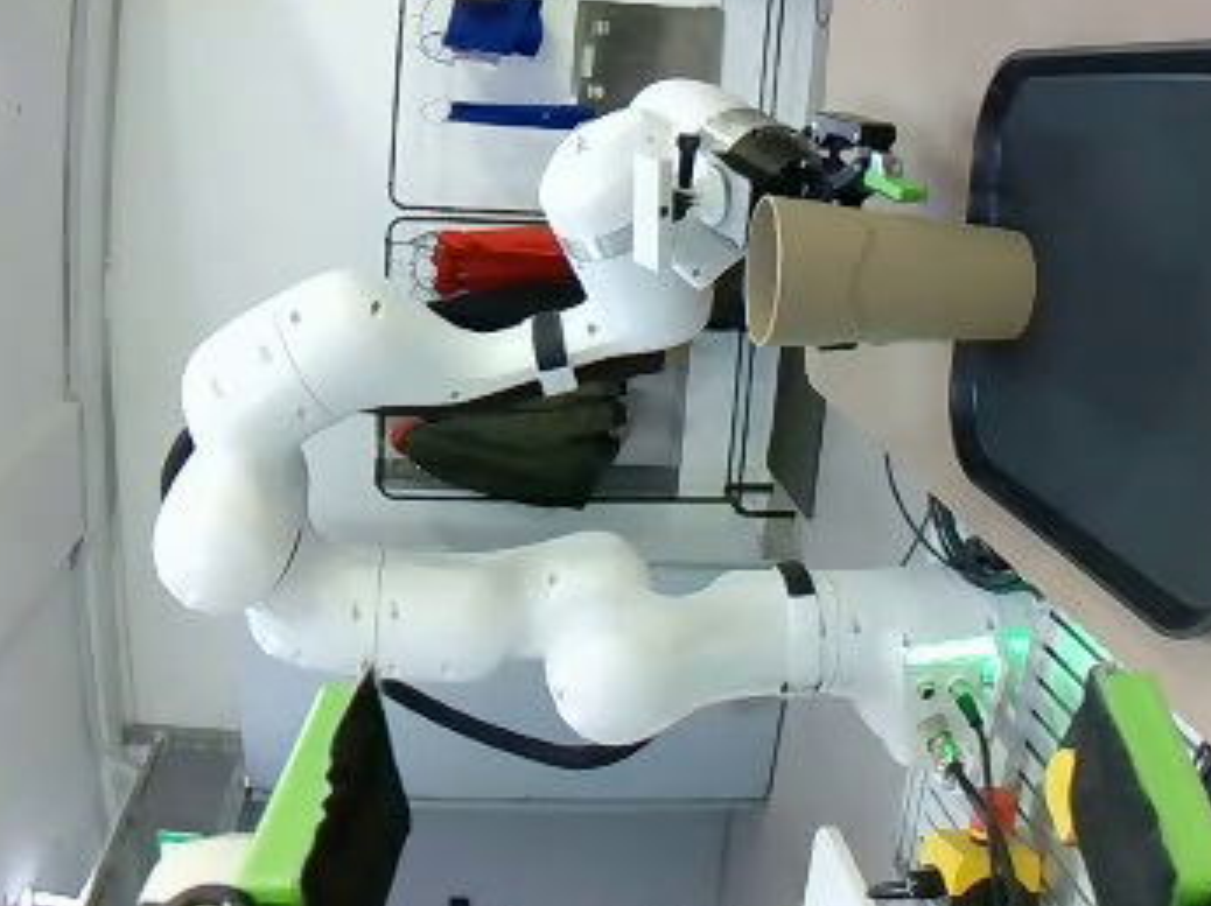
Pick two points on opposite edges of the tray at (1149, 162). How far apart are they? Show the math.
Physical span: about 26.5 cm
Opposite edges: (1101, 582), (1154, 45)
Span in pixels = sqrt((1154 - 1101)^2 + (582 - 45)^2) = 540 px
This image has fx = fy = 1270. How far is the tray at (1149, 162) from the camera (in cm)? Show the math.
Distance from the camera = focal length * physical span / span in pixels = 1270 * 26.5 / 540 = 62.3 cm
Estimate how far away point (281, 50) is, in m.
4.115
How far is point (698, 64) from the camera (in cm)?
431.5
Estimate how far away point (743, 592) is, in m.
1.037
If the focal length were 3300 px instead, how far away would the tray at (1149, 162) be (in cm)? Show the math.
Distance from the camera = focal length * physical span / span in pixels = 3300 * 26.5 / 540 = 161.9 cm
